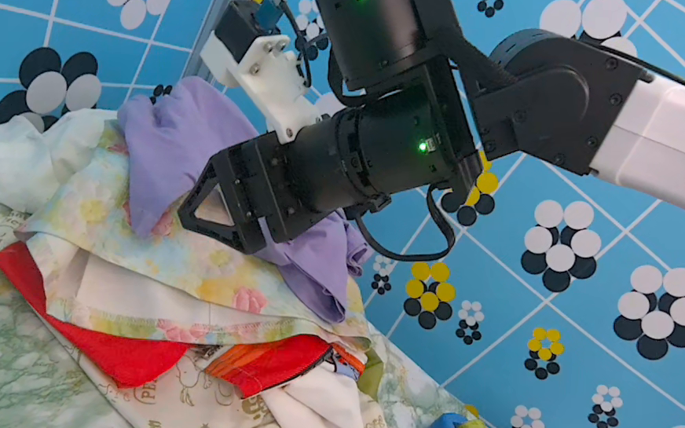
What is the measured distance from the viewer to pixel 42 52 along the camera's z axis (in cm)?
62.8

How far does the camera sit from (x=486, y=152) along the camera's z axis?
1.030 ft

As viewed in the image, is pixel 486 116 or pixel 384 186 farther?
pixel 384 186

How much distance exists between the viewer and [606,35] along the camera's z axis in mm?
666

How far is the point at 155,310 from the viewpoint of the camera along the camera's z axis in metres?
0.479

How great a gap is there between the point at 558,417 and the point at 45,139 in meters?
0.766

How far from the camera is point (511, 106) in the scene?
0.993 feet

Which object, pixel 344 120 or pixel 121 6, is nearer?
pixel 344 120

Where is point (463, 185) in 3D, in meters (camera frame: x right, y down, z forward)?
(0.071, -0.015, 0.318)

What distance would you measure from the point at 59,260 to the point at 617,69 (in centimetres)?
42.8

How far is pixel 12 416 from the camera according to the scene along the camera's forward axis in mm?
383

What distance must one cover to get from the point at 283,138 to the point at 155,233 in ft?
0.709

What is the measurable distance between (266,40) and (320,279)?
0.769 ft

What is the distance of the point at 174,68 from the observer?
2.779ft

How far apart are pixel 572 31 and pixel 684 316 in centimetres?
36.4

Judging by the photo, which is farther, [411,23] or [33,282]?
[33,282]

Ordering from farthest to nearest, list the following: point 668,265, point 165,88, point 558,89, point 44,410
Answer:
point 165,88 → point 668,265 → point 44,410 → point 558,89

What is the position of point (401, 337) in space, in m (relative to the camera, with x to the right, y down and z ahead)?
(0.094, 0.186, 0.840)

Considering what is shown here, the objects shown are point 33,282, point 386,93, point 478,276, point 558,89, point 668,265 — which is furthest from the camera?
point 478,276

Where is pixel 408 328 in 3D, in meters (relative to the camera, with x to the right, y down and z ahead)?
(0.104, 0.171, 0.833)

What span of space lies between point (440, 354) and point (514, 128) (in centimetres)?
57.4

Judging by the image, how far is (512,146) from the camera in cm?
31.1

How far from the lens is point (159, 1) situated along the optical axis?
0.733 meters
